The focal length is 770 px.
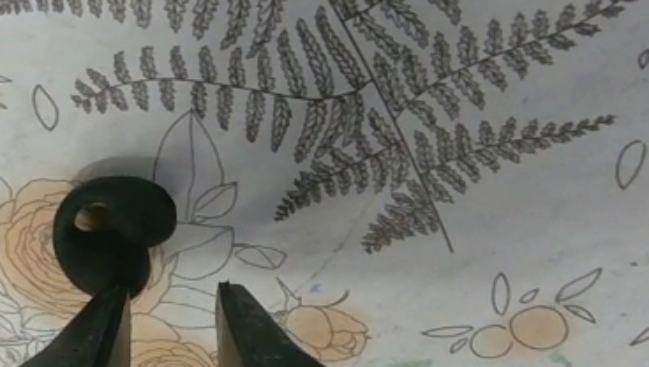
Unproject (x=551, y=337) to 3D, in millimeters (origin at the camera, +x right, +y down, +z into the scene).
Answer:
(46, 32, 170)

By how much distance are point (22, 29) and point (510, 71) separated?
84mm

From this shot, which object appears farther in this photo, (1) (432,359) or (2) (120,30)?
(1) (432,359)

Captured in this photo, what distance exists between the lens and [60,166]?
0.145 m

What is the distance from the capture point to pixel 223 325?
0.134 m

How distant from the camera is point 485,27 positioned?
131mm

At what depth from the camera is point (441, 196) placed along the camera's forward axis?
0.492 feet

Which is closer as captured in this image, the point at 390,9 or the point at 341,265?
the point at 390,9

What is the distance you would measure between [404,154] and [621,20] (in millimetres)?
40

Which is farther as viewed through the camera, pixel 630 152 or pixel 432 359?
pixel 432 359

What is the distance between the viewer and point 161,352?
174mm

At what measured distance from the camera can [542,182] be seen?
148 mm

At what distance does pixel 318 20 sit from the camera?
0.427 ft

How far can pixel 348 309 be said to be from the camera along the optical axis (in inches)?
6.54

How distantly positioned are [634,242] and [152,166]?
92mm

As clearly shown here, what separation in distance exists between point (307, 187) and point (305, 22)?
0.033 meters

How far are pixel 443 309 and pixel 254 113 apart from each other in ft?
0.197

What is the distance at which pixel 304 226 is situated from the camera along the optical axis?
0.504 ft

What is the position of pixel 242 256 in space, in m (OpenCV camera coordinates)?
(-0.017, 0.015, 0.158)

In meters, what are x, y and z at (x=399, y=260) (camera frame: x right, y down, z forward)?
(0.014, 0.016, 0.159)

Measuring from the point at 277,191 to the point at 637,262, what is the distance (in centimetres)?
7.0
